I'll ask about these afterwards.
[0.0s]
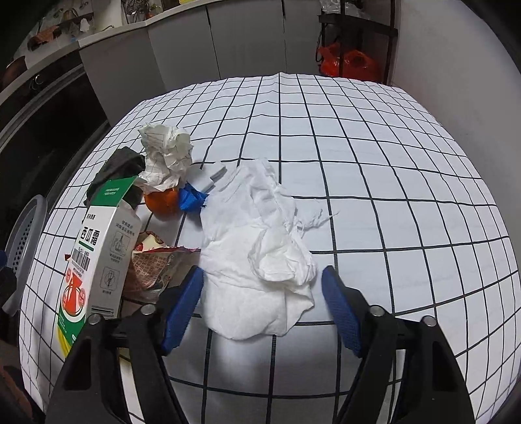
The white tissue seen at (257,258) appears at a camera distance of 10.9 cm.
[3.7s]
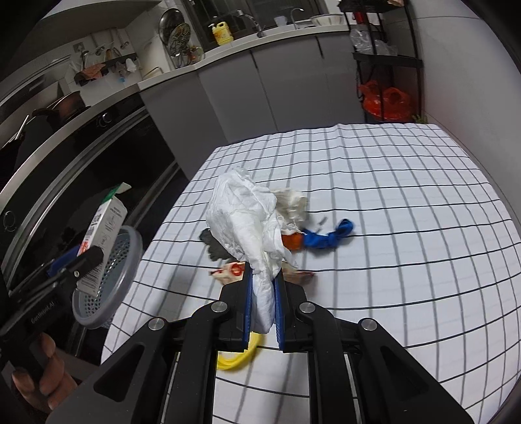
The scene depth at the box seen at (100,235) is 14.6 cm.
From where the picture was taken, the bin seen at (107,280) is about 42.7 cm away.
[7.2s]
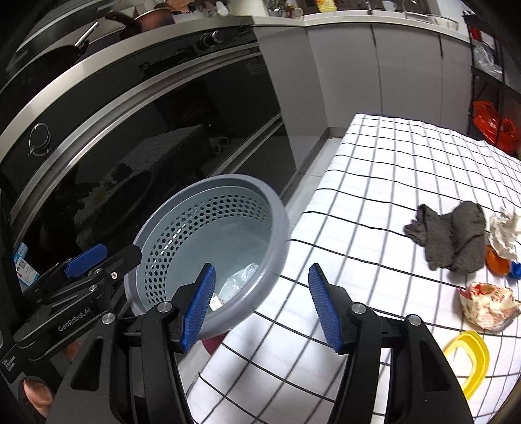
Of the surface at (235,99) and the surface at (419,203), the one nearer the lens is the surface at (419,203).
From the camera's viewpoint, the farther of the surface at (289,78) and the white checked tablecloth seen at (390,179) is the surface at (289,78).
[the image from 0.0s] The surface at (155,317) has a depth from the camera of 6.8 cm.
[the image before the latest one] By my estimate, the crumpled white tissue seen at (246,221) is 11.2 cm from the camera.
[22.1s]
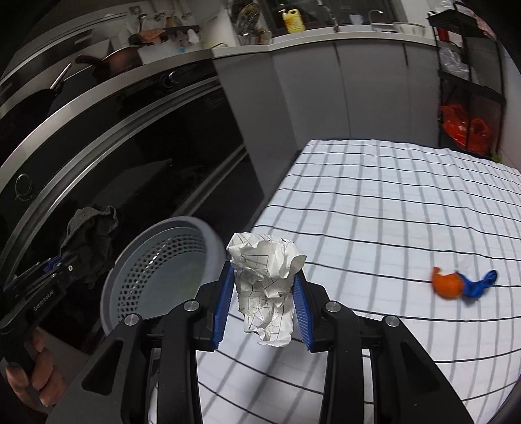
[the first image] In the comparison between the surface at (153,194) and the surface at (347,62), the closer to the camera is the surface at (153,194).
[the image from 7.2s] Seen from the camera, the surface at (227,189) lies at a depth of 33.9 cm.
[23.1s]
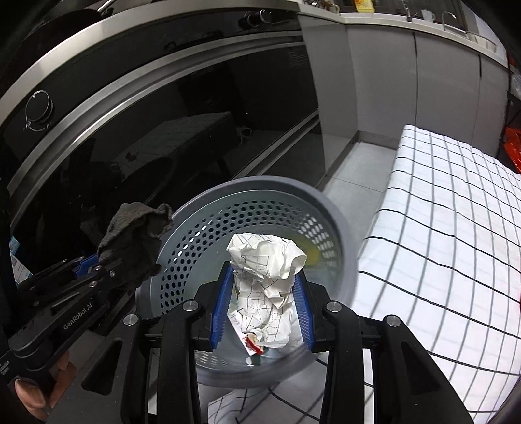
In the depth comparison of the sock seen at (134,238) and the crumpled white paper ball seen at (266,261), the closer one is the crumpled white paper ball.
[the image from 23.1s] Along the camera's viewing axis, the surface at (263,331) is 11.5 cm out.
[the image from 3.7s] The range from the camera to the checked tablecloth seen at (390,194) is 25.7 cm.
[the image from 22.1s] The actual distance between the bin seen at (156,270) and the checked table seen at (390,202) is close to 48.3 cm.
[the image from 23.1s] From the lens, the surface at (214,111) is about 33.1 cm away.
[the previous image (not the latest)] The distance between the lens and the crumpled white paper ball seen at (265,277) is 10.8 cm.
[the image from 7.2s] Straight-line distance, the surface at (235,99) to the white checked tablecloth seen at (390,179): 46.0 cm.
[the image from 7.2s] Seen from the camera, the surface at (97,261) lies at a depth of 16.0 cm.
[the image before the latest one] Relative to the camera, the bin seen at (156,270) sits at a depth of 40.2 cm.
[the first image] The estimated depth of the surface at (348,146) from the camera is 19.0 cm.
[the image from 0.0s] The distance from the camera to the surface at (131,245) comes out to 10.4 cm.
